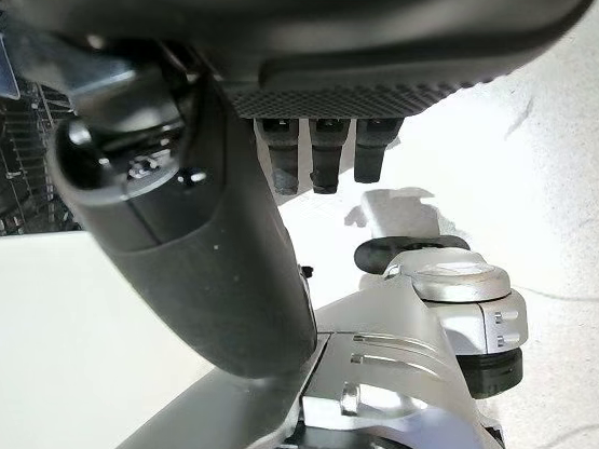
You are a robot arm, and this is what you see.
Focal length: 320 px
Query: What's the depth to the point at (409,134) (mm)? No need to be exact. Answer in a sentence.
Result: In camera coordinates, the point at (409,134) has a depth of 622 millimeters.
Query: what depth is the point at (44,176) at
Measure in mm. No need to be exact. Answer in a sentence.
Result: Measured from the camera, the point at (44,176) is 584 millimeters away.
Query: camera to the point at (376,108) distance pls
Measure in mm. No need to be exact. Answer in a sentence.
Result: In this image, the depth of the point at (376,108) is roughly 77 millimeters.
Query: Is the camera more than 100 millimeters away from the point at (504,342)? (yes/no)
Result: Yes
